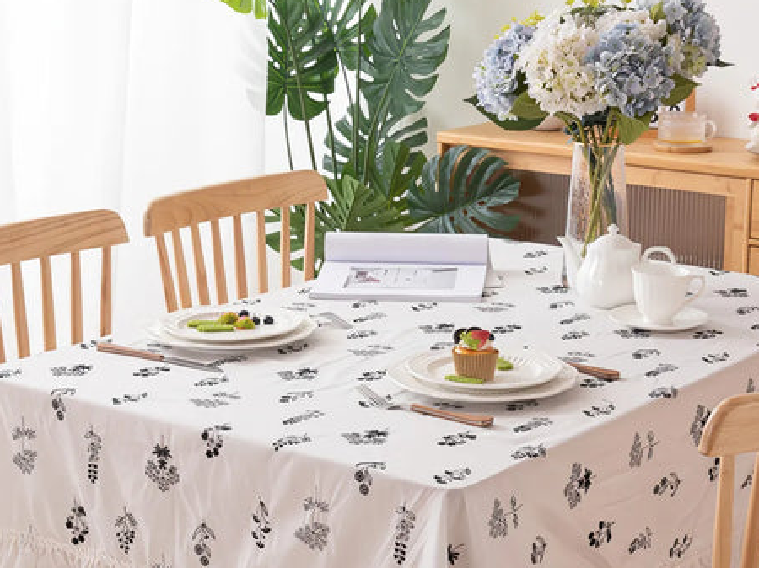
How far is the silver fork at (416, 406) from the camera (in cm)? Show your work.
Endpoints: (359, 393), (491, 426)
Real size ≈ 17.5 cm
Apparent size = √((491 - 359)² + (426 - 393)²) = 136 px
Focal length ≈ 1630 px
Distance from the camera = focal length × real size / apparent size = 1630 × 17.5 / 136 = 209.7 cm
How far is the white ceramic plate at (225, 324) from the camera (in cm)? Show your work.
Endpoints: (155, 331), (314, 324)
Real size ≈ 23.6 cm
Apparent size = √((314 - 155)² + (331 - 324)²) = 159 px
Distance from the camera = focal length × real size / apparent size = 1630 × 23.6 / 159 = 241.9 cm
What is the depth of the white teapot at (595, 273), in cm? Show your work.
Endpoints: (610, 225), (610, 309)
Real size ≈ 13.2 cm
Apparent size = 309 - 225 = 84 px
Distance from the camera = focal length × real size / apparent size = 1630 × 13.2 / 84 = 256.1 cm
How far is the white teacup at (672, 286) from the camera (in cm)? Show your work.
Endpoints: (664, 246), (664, 327)
Real size ≈ 12.0 cm
Apparent size = 327 - 246 = 81 px
Distance from the camera = focal length × real size / apparent size = 1630 × 12.0 / 81 = 241.5 cm
